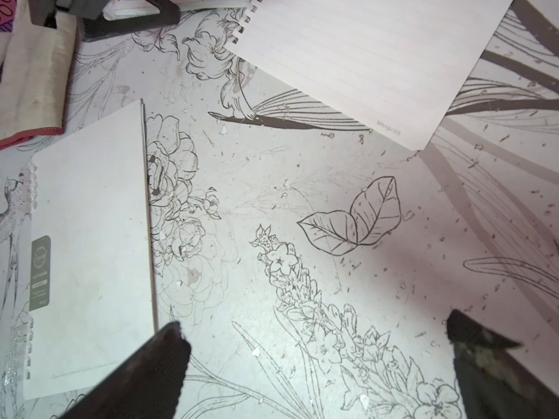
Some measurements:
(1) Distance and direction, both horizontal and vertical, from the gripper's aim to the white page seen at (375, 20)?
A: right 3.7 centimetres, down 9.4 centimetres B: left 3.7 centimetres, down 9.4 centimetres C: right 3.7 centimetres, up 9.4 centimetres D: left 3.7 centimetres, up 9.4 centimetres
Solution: C: right 3.7 centimetres, up 9.4 centimetres
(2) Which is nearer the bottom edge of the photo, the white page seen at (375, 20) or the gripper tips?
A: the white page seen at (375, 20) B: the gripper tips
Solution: B: the gripper tips
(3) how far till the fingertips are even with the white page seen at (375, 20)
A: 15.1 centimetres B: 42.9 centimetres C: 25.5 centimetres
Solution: A: 15.1 centimetres
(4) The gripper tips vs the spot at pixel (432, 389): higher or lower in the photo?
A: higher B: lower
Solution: A: higher
